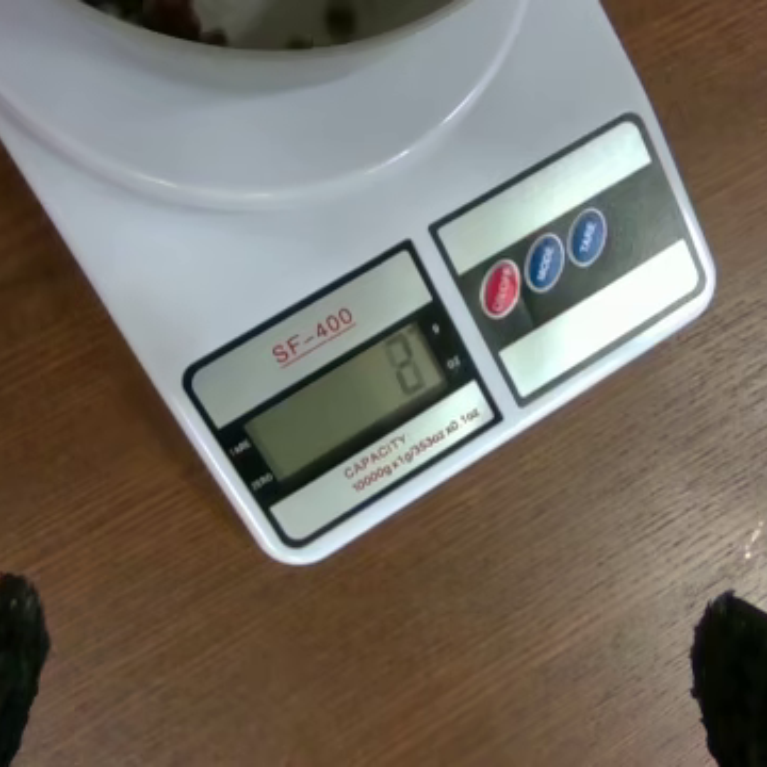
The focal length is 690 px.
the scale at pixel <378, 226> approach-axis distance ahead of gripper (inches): 4.2
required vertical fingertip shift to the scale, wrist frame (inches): 1.2 up
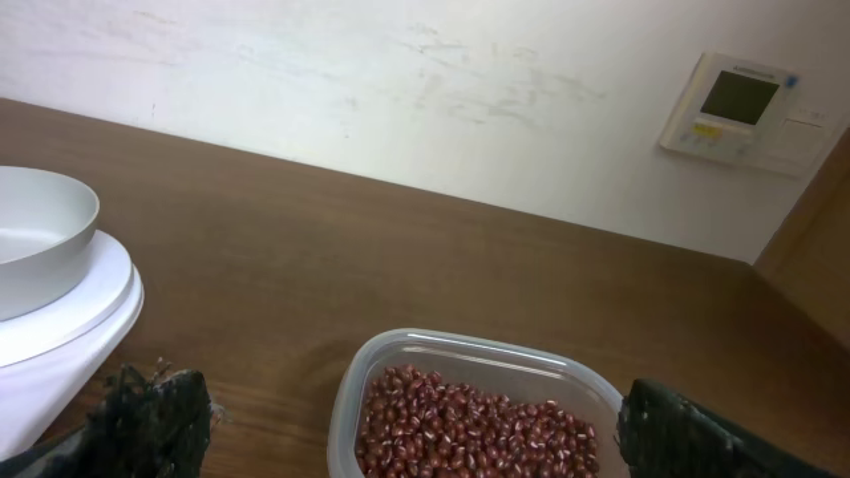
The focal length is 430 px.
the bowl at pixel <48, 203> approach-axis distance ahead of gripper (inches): 7.9
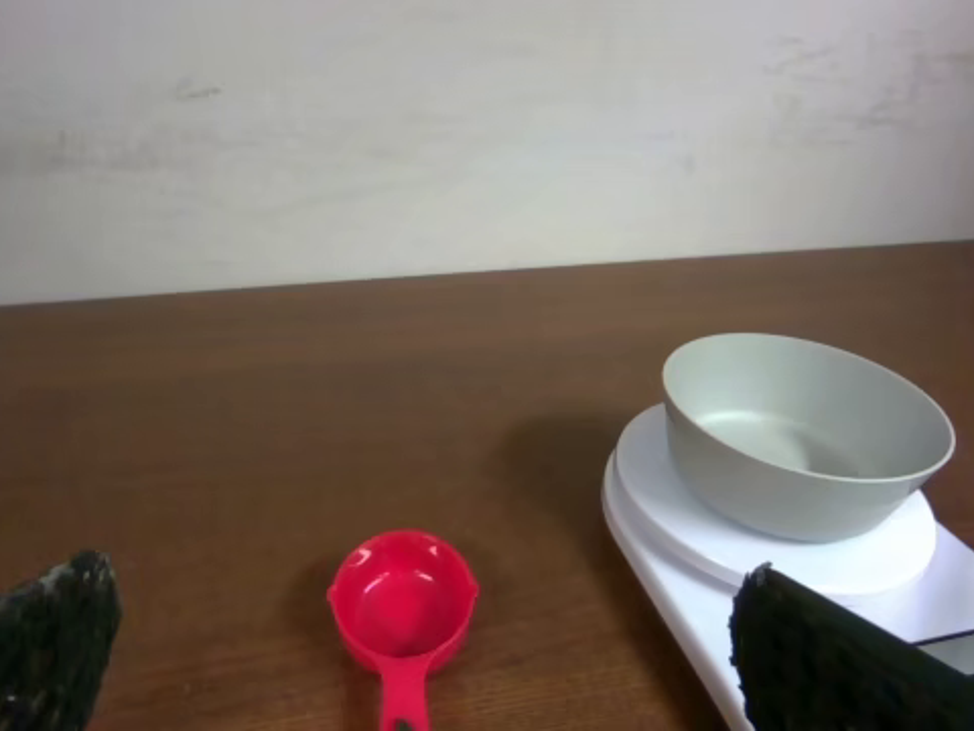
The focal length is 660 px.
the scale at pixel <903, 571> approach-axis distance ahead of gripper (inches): 5.6
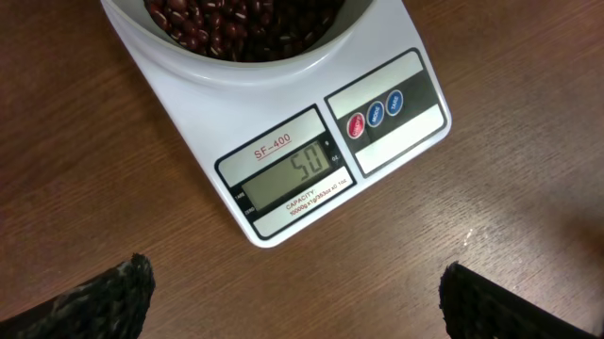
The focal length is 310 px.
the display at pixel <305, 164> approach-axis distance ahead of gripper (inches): 3.7
